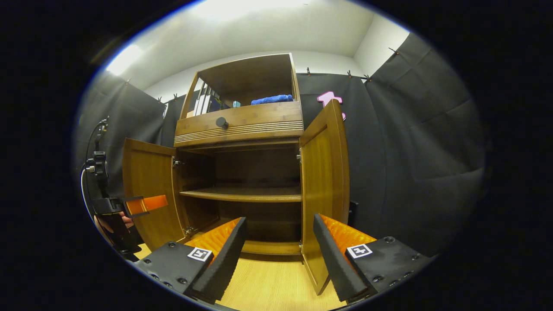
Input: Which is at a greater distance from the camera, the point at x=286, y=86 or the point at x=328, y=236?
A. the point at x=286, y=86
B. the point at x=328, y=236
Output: A
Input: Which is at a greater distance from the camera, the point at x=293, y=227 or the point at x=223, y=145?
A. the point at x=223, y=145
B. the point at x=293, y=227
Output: B
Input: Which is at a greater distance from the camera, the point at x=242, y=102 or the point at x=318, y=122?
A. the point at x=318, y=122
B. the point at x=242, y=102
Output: B
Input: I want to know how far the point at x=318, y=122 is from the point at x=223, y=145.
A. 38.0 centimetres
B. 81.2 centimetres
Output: A
